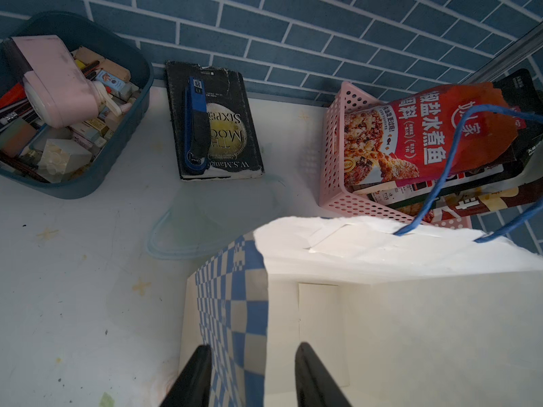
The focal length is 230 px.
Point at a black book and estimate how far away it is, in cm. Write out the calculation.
Location: (221, 149)
Edges: (206, 67), (222, 178)
Span in the image = sqrt((222 - 206)^2 + (178 - 67)^2) = 112 px
True span: about 21.1 cm
Depth = focal length * true span / span in the image = 230 * 21.1 / 112 = 43.3 cm
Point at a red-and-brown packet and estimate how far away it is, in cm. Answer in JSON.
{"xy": [399, 134], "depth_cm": 41.8}
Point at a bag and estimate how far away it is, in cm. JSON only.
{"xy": [435, 336], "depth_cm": 24.2}
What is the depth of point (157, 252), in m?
0.336
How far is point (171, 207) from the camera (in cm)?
36.1
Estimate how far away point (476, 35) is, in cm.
48.9
